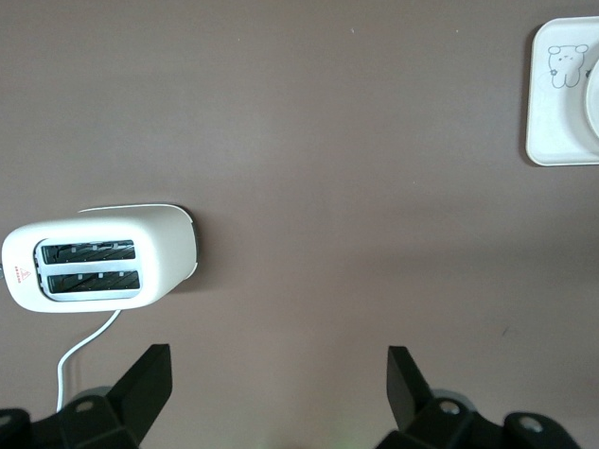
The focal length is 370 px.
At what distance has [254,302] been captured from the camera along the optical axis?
652 mm

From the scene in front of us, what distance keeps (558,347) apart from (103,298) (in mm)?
757

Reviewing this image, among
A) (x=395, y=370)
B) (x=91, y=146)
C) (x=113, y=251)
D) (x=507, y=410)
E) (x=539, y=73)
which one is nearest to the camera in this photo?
(x=395, y=370)

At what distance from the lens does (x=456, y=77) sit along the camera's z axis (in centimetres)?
58.2

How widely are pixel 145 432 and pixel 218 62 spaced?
578mm

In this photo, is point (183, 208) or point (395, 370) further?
point (183, 208)

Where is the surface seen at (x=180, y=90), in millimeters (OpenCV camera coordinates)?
(-195, -220, 602)

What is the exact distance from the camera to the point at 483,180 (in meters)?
0.604

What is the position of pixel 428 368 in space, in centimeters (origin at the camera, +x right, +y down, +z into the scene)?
(23.4, 26.1, 65.8)

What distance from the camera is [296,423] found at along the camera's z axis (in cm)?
68.5

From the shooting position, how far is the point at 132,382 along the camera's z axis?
11.8cm

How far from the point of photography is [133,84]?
603 millimetres

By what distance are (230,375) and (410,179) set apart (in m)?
0.479

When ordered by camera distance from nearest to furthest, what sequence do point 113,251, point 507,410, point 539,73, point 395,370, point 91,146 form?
point 395,370 → point 113,251 → point 539,73 → point 91,146 → point 507,410

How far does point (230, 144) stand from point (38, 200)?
14.02 inches

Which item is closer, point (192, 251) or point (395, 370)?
point (395, 370)

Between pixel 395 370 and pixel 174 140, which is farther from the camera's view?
pixel 174 140

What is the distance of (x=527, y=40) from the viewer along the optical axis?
0.569 meters

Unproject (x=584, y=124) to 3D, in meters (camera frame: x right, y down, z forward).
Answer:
(0.456, -0.161, 0.581)

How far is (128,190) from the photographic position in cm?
63.1

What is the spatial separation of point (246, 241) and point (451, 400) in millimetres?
545

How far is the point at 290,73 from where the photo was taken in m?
0.591

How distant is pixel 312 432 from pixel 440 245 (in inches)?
16.70
